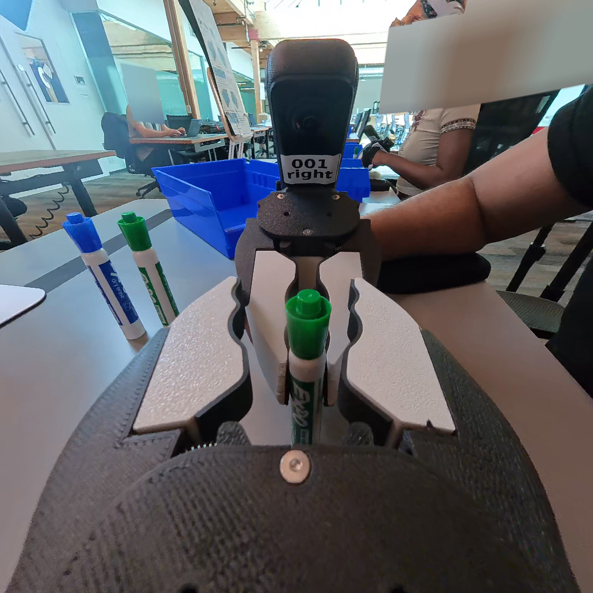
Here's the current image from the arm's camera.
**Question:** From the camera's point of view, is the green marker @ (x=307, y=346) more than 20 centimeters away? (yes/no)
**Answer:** No.

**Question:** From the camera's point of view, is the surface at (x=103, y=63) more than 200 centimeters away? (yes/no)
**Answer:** Yes.

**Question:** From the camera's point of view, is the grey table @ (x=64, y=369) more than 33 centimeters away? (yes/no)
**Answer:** No.

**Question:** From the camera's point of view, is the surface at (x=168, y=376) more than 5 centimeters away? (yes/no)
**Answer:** Yes.

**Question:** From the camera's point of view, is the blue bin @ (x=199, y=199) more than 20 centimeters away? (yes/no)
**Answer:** Yes.

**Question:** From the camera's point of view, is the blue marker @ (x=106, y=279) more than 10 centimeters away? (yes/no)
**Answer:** Yes.

